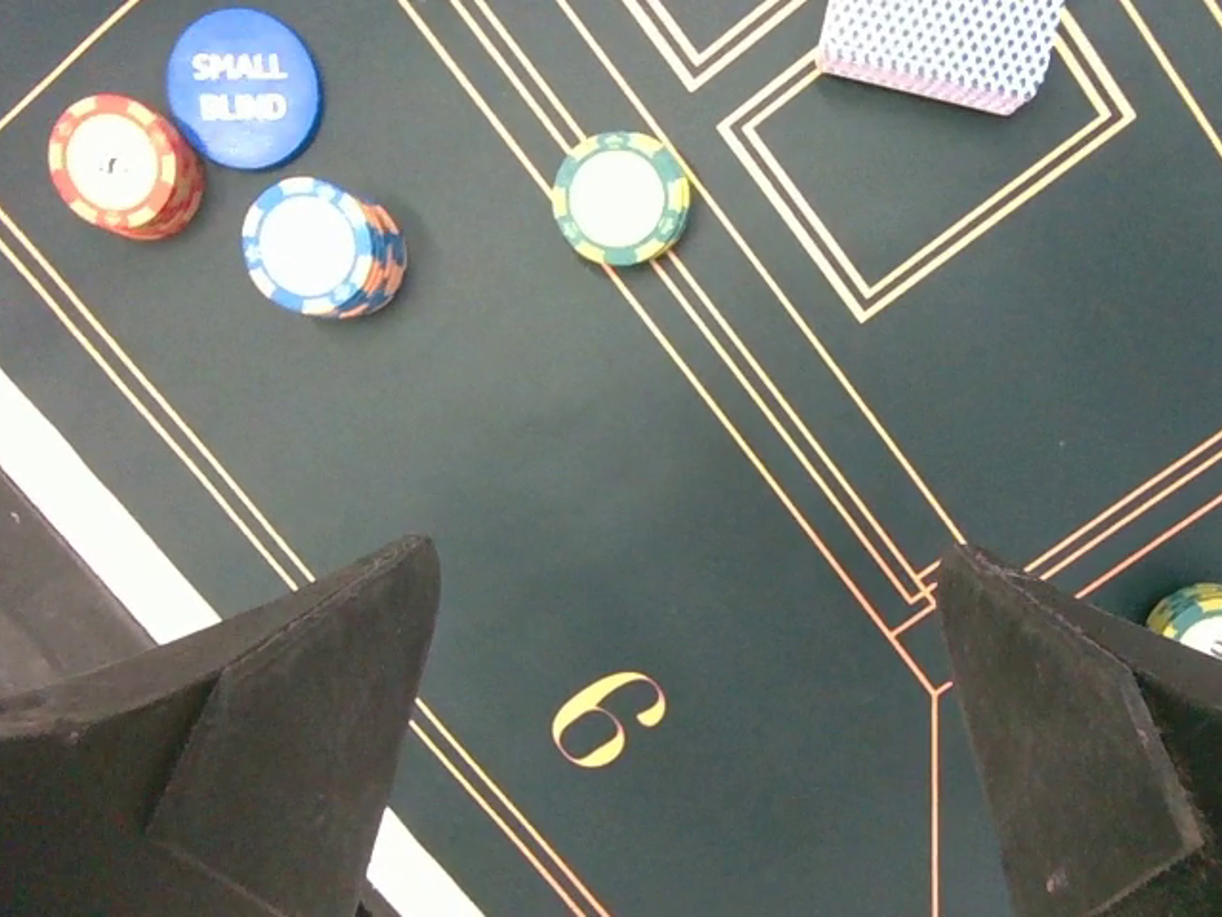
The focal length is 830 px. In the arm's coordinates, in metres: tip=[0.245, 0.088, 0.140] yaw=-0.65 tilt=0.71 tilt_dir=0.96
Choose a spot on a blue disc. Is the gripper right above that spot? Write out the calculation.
Blue disc: pixel (245, 77)
Spot straight below the gripper: (705, 446)
Offset right in the picture ≈ -0.147 m
Offset up in the picture ≈ 0.118 m
Picture right, in the arm's axes = (cos(yaw), sin(yaw)) = (cos(-0.65), sin(-0.65)) = (0.796, -0.605)
Picture up, in the arm's axes = (-sin(yaw), cos(yaw)) = (0.605, 0.796)
Move = offset right × picture right + offset up × picture up = -0.147 × (0.796, -0.605) + 0.118 × (0.605, 0.796) = (-0.046, 0.183) m
Target = tip + move = (0.245, 0.088) + (-0.046, 0.183) = (0.199, 0.271) m
Length of the move = √((-0.046)² + 0.183²) = 0.189 m
Lined up (within 0.02 m)? 0.189 ≥ 0.02, so no
